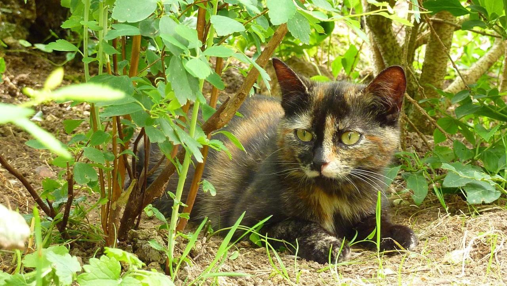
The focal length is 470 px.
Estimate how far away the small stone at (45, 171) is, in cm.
328.5
